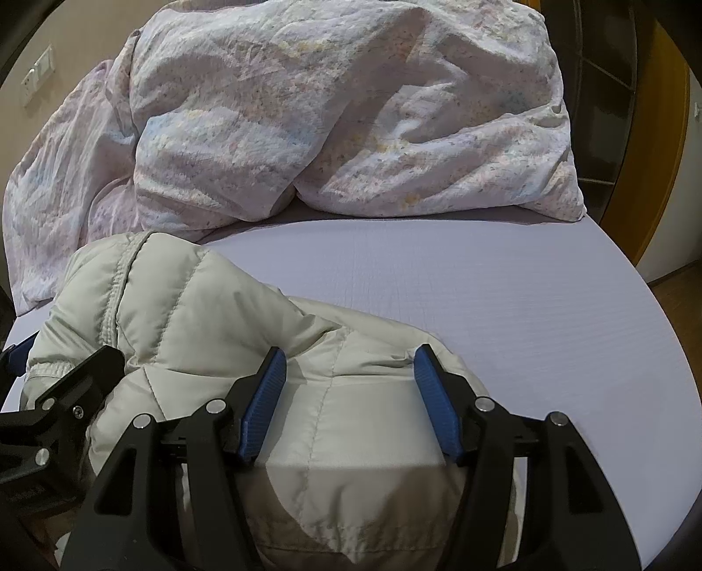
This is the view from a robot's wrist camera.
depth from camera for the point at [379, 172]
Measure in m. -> Looks like 0.239 meters.
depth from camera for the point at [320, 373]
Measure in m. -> Looks like 0.115 meters.
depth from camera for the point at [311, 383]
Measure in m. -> Looks like 0.111 meters.
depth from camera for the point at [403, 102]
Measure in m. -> Looks like 0.206 meters.
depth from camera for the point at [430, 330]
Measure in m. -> Looks like 0.174 meters.
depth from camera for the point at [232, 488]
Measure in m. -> Looks like 0.045 meters.
